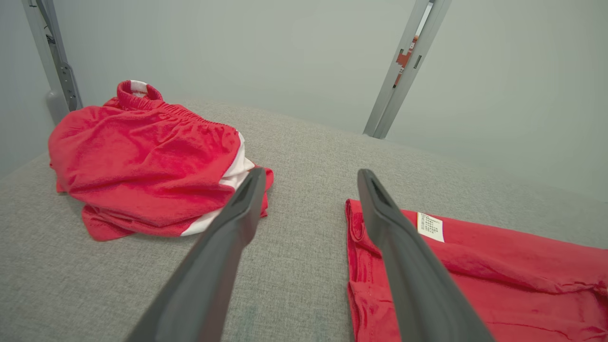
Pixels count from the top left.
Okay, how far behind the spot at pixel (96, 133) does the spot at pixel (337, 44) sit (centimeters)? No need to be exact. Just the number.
42

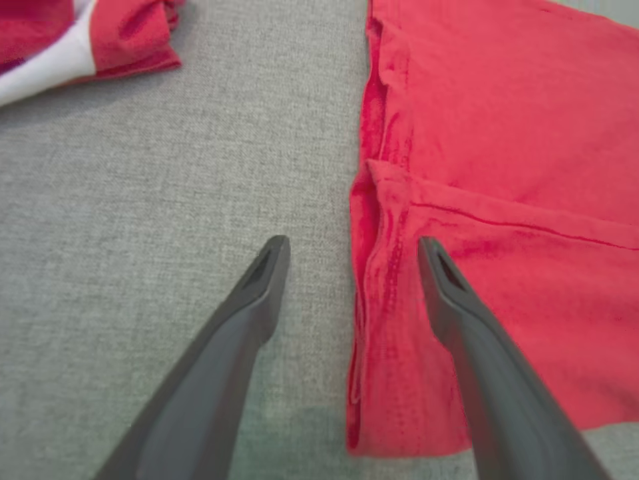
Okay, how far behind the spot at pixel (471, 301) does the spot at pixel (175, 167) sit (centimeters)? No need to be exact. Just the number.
4

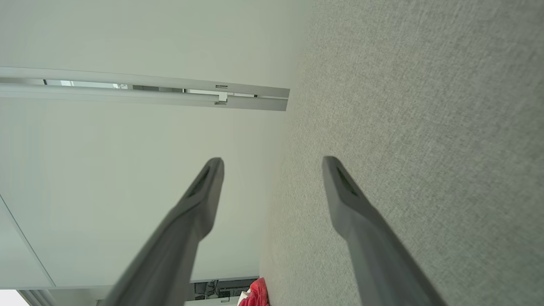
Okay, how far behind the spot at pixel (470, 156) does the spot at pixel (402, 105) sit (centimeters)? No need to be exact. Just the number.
4

